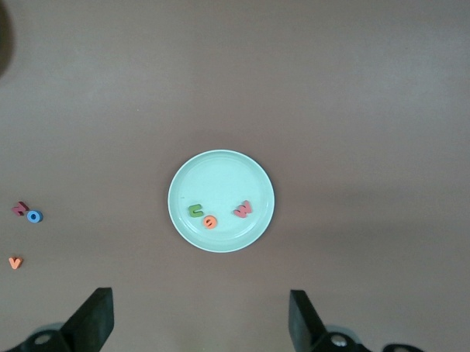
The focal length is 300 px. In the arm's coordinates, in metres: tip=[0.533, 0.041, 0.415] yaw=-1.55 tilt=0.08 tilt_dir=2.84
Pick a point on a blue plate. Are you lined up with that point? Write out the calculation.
Blue plate: at (217, 180)
Spot straight below the gripper: (221, 177)
Offset right in the image ≈ -0.006 m
Offset up in the image ≈ -0.005 m
Image right, in the arm's axes = (cos(yaw), sin(yaw)) = (cos(-1.55), sin(-1.55)) = (0.021, -1.000)
Image up, in the arm's axes = (-sin(yaw), cos(yaw)) = (1.000, 0.021)
Move = offset right × image right + offset up × image up = -0.006 × (0.021, -1.000) + (-0.005) × (1.000, 0.021) = (-0.005, 0.006) m
Target = tip + move = (0.533, 0.041) + (-0.005, 0.006) = (0.528, 0.047) m
Distance to move = √((-0.005)² + 0.006²) = 0.008 m
Lined up (within 0.02 m)? 0.008 < 0.02, so yes
